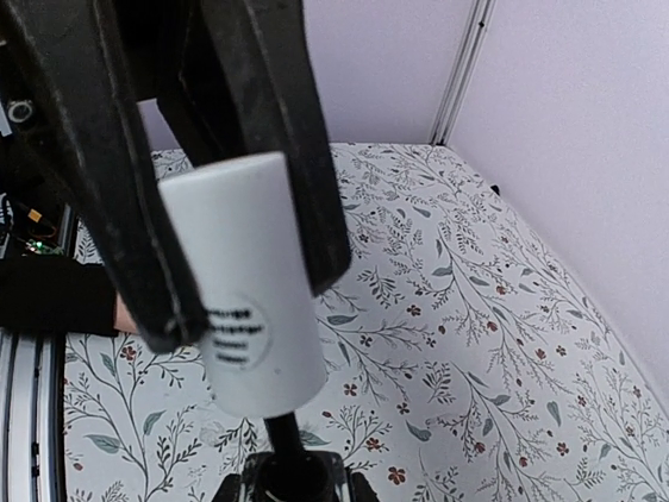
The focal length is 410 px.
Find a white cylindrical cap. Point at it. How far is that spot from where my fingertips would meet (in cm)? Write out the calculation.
Where the fingertips would meet: at (294, 490), depth: about 9.3 cm
White cylindrical cap: at (231, 207), depth: about 4.1 cm
Forward = object depth - fingertip depth = 4.1 - 9.3 = -5.2 cm
Right of the fingertips: about -0.7 cm
Down from the fingertips: about -6.0 cm
Distance = sqrt(forward^2 + right^2 + down^2) = sqrt((-5.2)^2 + (-0.7)^2 + (-6.0)^2) = 8.0 cm
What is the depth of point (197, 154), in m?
0.083
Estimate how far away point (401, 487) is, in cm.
30.8
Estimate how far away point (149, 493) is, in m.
0.280
